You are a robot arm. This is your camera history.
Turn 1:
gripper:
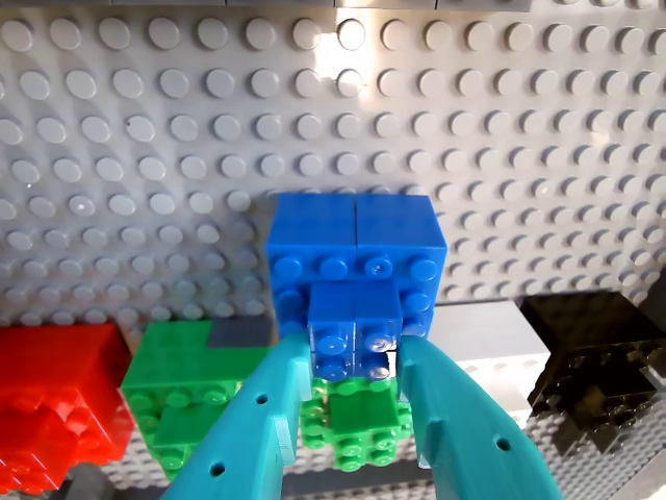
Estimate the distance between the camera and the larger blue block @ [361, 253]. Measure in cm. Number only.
6.0

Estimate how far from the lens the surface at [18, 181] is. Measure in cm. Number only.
6.9

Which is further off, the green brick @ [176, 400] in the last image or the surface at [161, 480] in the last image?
surface at [161, 480] in the last image

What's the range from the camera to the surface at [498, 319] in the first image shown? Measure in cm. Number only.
9.6

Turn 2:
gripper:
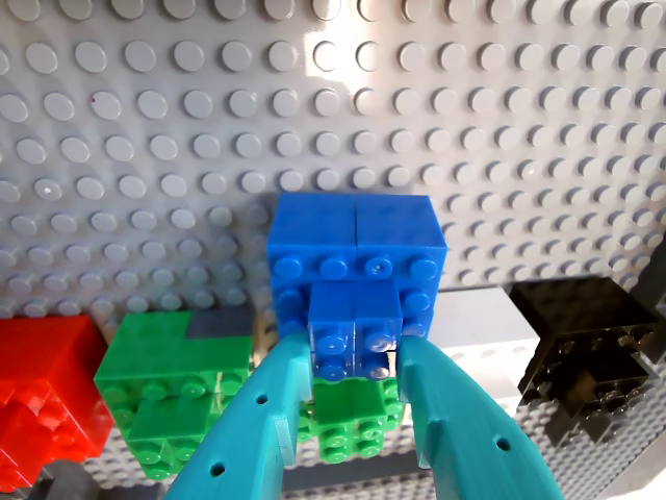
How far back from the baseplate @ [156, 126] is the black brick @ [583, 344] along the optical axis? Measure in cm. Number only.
2.4

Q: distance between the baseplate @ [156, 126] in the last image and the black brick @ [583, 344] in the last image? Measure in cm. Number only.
10.6

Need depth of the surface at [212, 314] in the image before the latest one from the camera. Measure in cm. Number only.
9.2

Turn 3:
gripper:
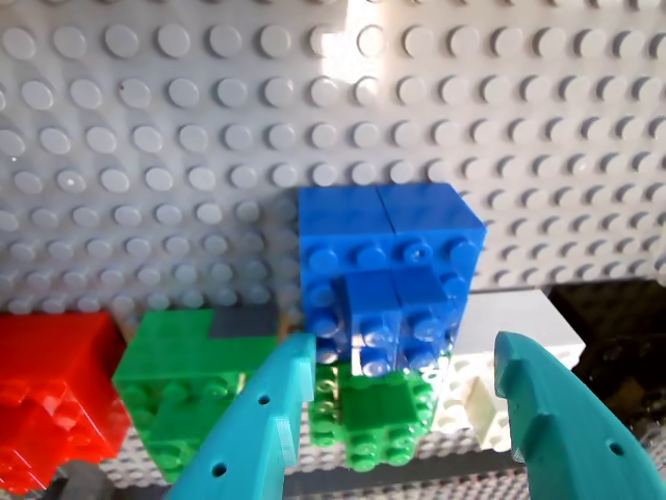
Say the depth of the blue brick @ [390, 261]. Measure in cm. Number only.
6.1

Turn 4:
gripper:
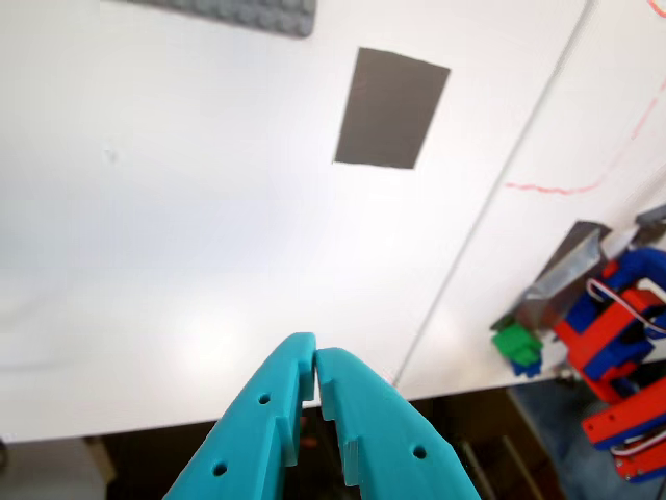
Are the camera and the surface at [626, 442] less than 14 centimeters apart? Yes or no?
no

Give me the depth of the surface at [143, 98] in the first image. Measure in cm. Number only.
6.4

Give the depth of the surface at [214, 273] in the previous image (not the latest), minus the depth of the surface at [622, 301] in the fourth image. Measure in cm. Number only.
-18.5

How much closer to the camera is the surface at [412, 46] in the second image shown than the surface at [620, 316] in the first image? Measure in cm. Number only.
3.5

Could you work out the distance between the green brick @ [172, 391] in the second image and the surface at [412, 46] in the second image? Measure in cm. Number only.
8.1

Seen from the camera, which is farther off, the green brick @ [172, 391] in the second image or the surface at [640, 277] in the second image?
surface at [640, 277] in the second image

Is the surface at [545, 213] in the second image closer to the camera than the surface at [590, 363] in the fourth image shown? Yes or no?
yes

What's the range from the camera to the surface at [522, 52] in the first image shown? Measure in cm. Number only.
6.7

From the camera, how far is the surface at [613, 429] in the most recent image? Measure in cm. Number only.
25.9

